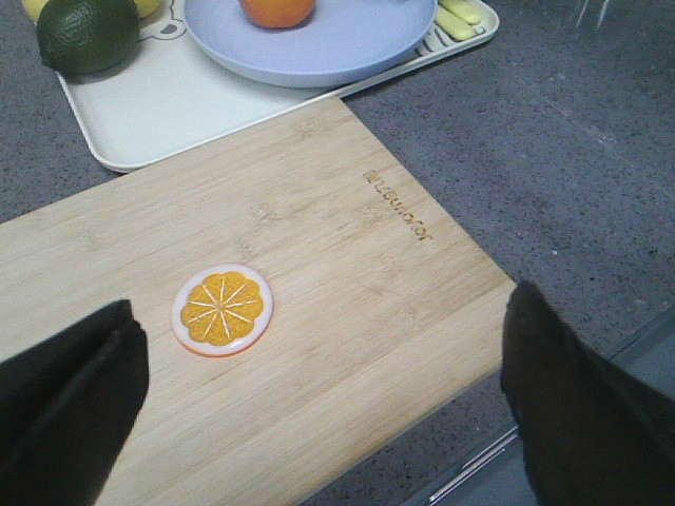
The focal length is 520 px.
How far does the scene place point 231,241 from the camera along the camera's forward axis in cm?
33.2

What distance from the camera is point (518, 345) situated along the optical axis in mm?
98

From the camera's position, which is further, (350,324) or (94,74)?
(94,74)

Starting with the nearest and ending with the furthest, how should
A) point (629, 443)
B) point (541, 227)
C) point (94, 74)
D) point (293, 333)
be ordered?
point (629, 443)
point (293, 333)
point (541, 227)
point (94, 74)

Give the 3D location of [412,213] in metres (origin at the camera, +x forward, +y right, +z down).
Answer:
(0.346, 0.050, -0.011)

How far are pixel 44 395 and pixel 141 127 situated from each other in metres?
0.378

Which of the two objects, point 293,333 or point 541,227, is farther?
point 541,227

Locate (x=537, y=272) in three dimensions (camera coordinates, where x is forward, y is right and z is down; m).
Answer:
(0.331, 0.127, 0.027)

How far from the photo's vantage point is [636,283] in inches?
12.82

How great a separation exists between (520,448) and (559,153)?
226mm

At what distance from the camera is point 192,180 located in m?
0.363

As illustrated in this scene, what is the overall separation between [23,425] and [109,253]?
278mm

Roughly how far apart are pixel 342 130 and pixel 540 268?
0.174 m

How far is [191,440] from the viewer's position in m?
0.259

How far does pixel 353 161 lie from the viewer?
0.375 metres

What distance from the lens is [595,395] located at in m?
0.076

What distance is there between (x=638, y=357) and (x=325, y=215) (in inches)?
8.00

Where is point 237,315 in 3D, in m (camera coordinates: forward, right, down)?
(0.297, -0.058, 0.049)

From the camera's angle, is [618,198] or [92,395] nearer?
[92,395]

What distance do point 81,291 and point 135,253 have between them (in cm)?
3.7

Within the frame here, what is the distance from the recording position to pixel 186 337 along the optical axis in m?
0.288

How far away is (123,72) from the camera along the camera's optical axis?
0.458 metres

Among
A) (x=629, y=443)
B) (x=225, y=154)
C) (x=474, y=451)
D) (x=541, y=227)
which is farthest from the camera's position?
(x=225, y=154)
